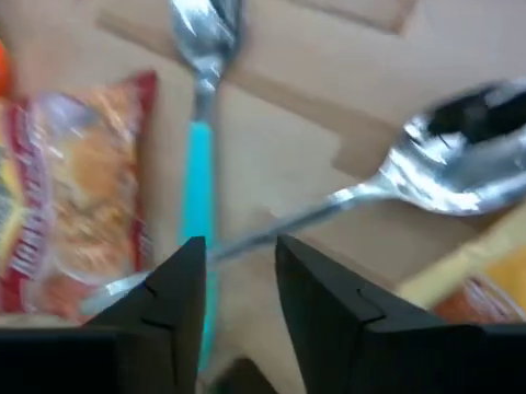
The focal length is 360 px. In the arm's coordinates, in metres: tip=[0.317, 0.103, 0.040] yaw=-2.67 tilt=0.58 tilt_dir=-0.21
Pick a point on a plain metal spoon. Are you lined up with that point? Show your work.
Plain metal spoon: at (458, 164)
Going straight down, the gripper lands at: (291, 237)
Gap right in the image: about 0.060 m
Gap up in the image: about 0.029 m
Image right, in the arm's axes = (cos(yaw), sin(yaw)) = (cos(-2.67), sin(-2.67)) = (-0.891, -0.454)
Image up, in the arm's axes = (-sin(yaw), cos(yaw)) = (0.454, -0.891)
Move = gap right * image right + gap up * image up = 0.060 * (-0.891, -0.454) + 0.029 * (0.454, -0.891) = (-0.040, -0.053) m
New position = tip + move = (0.317, 0.103) + (-0.040, -0.053) = (0.277, 0.050) m
Length of the move = sqrt((-0.040)^2 + (-0.053)^2) = 0.066 m
Lined up (within 0.02 m)? 0.066 >= 0.02, so no
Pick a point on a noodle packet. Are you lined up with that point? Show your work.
Noodle packet: at (53, 197)
Going straight down, the gripper lands at: (291, 237)
Gap right in the image: about -0.098 m
Gap up in the image: about 0.017 m
Image right, in the arm's axes = (cos(yaw), sin(yaw)) = (cos(-2.67), sin(-2.67)) = (-0.891, -0.454)
Image up, in the arm's axes = (-sin(yaw), cos(yaw)) = (0.454, -0.891)
Move = gap right * image right + gap up * image up = -0.098 * (-0.891, -0.454) + 0.017 * (0.454, -0.891) = (0.095, 0.029) m
New position = tip + move = (0.317, 0.103) + (0.095, 0.029) = (0.412, 0.132) m
Length of the move = sqrt(0.095^2 + 0.029^2) = 0.099 m
Lined up (within 0.02 m)? 0.099 >= 0.02, so no
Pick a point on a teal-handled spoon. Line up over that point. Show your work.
Teal-handled spoon: at (197, 164)
Going straight down, the gripper lands at: (291, 237)
Gap right in the image: about -0.041 m
Gap up in the image: about 0.032 m
Image right, in the arm's axes = (cos(yaw), sin(yaw)) = (cos(-2.67), sin(-2.67)) = (-0.891, -0.454)
Image up, in the arm's axes = (-sin(yaw), cos(yaw)) = (0.454, -0.891)
Move = gap right * image right + gap up * image up = -0.041 * (-0.891, -0.454) + 0.032 * (0.454, -0.891) = (0.051, -0.010) m
New position = tip + move = (0.317, 0.103) + (0.051, -0.010) = (0.368, 0.093) m
Length of the move = sqrt(0.051^2 + (-0.010)^2) = 0.052 m
Lined up before the move (within 0.02 m)? 0.052 >= 0.02, so no
